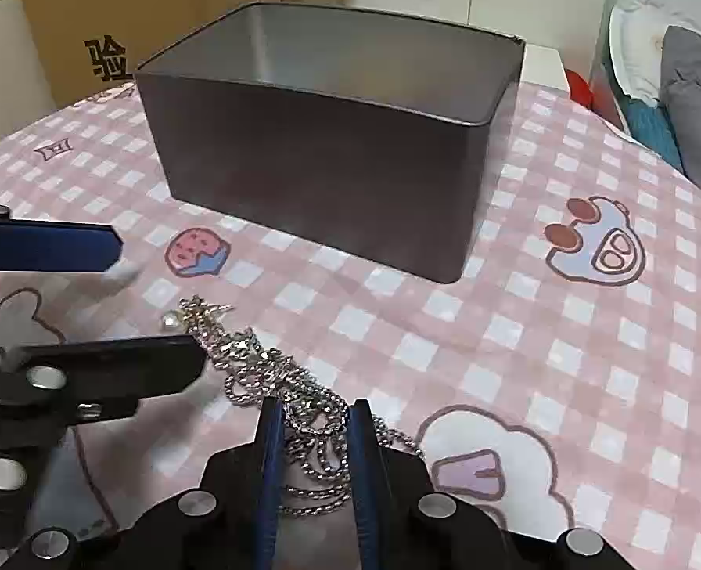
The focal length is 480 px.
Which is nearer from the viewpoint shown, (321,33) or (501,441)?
(501,441)

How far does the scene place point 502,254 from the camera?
18.8cm

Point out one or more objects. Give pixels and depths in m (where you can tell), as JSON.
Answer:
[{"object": "chain", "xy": [290, 401]}, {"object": "metal box", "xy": [330, 159], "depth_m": 0.159}]

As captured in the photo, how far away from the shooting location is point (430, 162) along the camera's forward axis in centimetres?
14.4

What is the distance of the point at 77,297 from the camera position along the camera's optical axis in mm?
175

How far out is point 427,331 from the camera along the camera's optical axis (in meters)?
0.16

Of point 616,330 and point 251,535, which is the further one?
point 616,330

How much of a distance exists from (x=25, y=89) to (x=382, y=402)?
41.85 inches

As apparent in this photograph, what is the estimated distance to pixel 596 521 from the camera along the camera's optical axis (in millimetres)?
117

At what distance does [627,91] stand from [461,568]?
113.2 cm

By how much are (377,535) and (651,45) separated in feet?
4.09

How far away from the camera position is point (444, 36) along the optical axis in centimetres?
18.7

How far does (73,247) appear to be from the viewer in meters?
0.15

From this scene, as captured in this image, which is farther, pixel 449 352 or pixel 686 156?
pixel 686 156

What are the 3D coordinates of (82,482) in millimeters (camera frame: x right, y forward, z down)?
(-82, 124, 61)

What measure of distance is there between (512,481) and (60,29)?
1.02 m

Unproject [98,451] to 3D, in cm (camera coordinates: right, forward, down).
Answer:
(-7.9, 13.2, 5.3)

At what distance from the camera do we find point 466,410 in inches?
5.65
